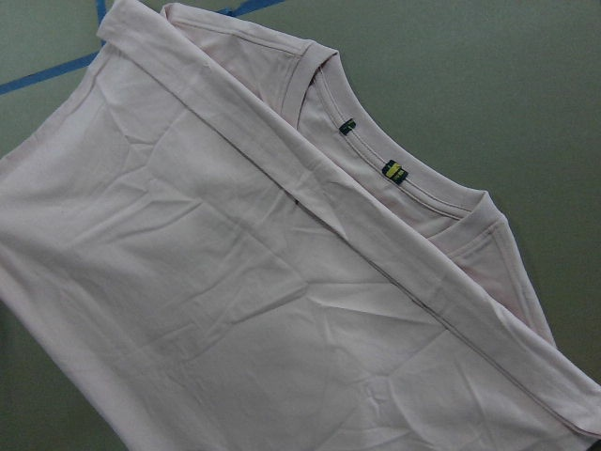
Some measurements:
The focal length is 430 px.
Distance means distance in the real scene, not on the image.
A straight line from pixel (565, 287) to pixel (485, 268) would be two inches long.
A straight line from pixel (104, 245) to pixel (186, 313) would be four inches long.
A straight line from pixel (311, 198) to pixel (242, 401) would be seven inches long.
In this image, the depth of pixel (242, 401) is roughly fourteen inches.
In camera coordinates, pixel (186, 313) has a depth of fourteen inches.
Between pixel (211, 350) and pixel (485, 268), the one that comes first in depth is pixel (485, 268).
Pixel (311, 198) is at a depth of thirteen inches.
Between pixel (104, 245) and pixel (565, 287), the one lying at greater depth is pixel (104, 245).
